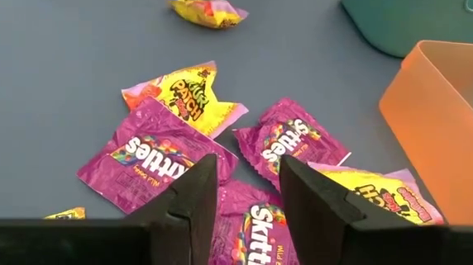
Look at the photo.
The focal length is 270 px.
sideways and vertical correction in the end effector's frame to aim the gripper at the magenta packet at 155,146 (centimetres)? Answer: The sideways and vertical offset from the gripper's axis to the magenta packet at 155,146 is 5.8 centimetres left and 2.5 centimetres down.
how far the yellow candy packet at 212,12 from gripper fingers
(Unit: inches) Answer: From the end effector fingertips to the yellow candy packet at 212,12 it is 8.0 inches.
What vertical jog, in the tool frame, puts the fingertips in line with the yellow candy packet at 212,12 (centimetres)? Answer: For the arm to point straight at the yellow candy packet at 212,12, its up/down shift in the gripper frame is 6.0 centimetres up.
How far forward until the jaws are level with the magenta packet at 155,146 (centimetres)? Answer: The forward distance from the fingertips along the approach axis to the magenta packet at 155,146 is 6.4 centimetres.
